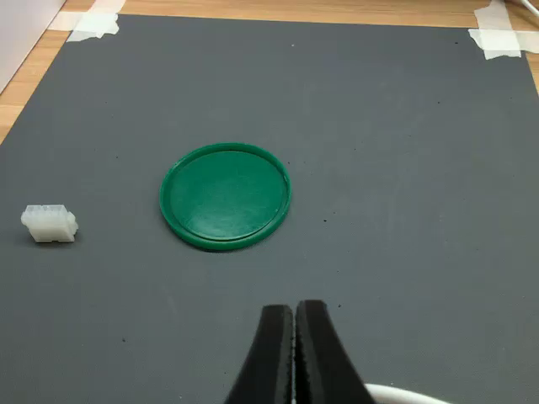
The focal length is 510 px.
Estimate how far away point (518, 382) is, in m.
0.253
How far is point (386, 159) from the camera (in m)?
0.349
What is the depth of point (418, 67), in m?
0.405
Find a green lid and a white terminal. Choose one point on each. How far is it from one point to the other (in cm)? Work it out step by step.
Green lid: at (226, 195), depth: about 33.4 cm
White terminal: at (50, 225), depth: about 30.9 cm
Offset across the image: about 10.5 cm
Depth offset = 33.4 - 30.9 = 2.5 cm
Total distance = sqrt(offset across the image^2 + depth offset^2) = sqrt(10.5^2 + 2.5^2) = 10.8 cm
